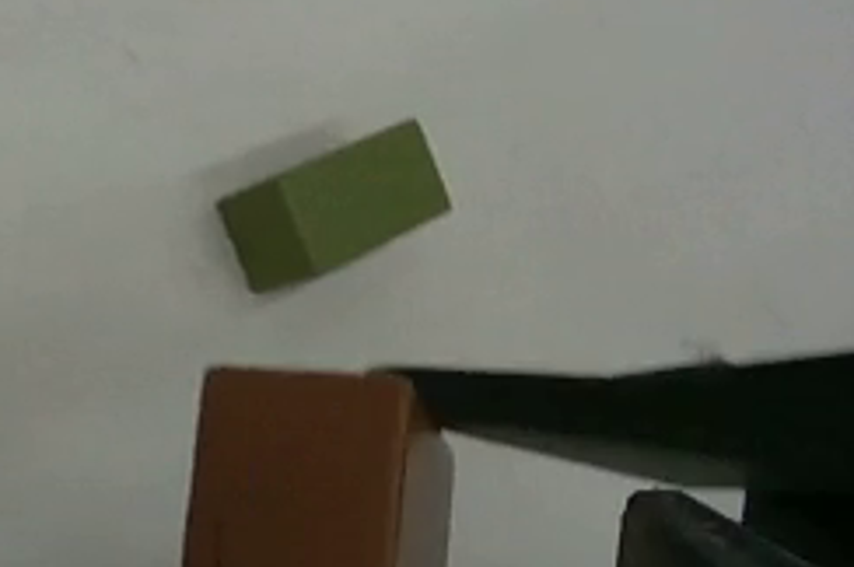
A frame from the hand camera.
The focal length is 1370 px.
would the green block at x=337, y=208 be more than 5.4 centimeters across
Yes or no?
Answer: no
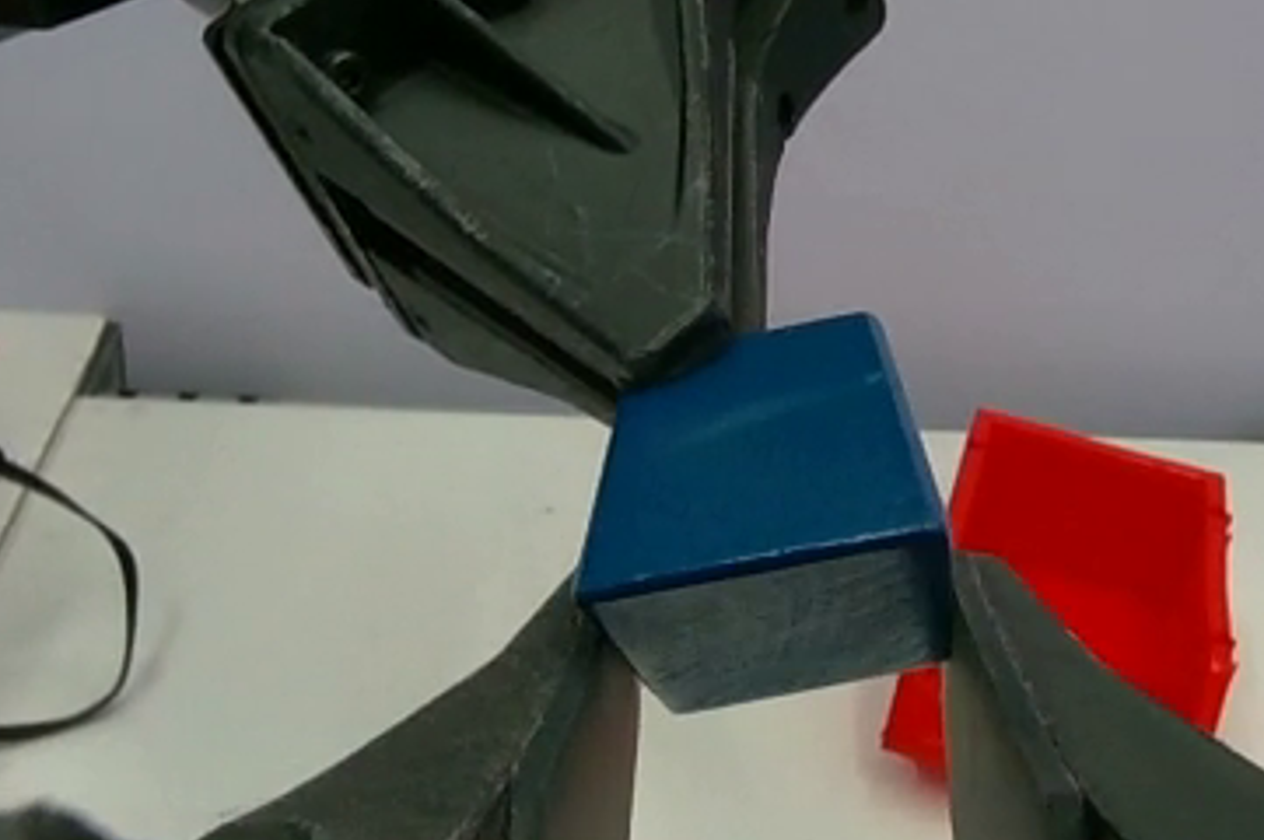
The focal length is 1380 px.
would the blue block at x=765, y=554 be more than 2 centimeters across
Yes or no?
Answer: yes
